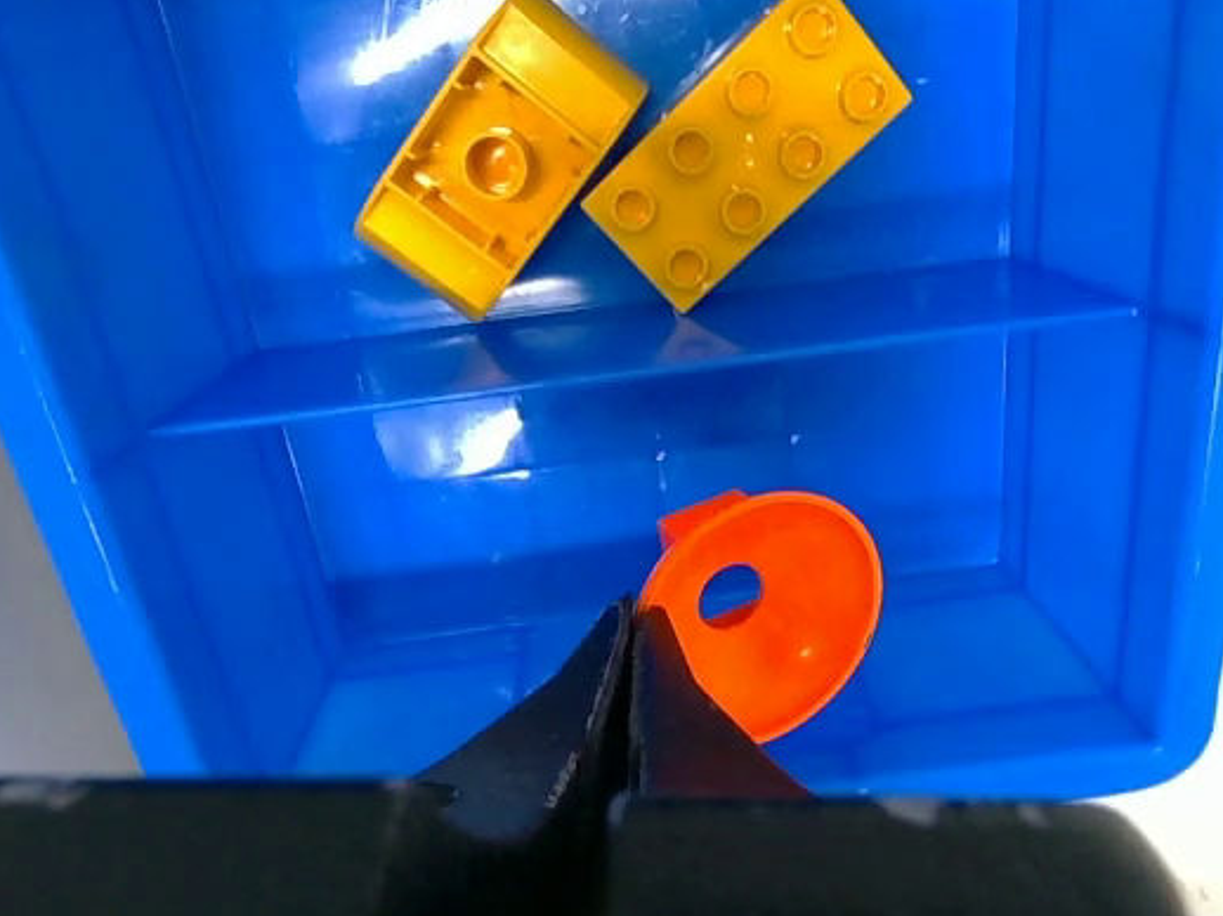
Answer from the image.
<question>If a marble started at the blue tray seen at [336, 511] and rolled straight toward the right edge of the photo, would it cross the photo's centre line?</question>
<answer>Yes</answer>
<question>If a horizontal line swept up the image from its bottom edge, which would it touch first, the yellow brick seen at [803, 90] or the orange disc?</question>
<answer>The orange disc</answer>
